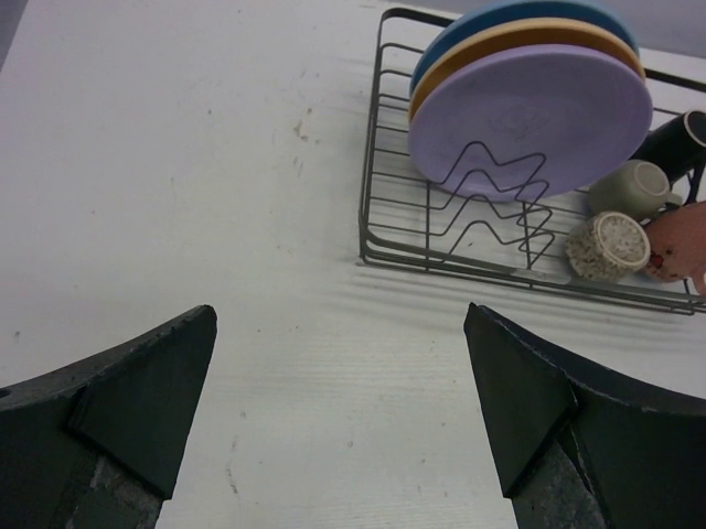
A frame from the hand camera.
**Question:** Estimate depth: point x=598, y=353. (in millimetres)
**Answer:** about 438 mm

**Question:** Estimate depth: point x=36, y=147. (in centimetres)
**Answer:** about 40.4 cm

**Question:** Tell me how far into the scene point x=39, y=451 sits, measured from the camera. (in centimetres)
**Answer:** about 7.1 cm

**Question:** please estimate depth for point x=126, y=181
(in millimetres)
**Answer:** about 409 mm

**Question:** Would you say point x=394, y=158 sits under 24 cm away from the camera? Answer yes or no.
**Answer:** no

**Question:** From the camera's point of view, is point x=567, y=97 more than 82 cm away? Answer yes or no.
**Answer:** no

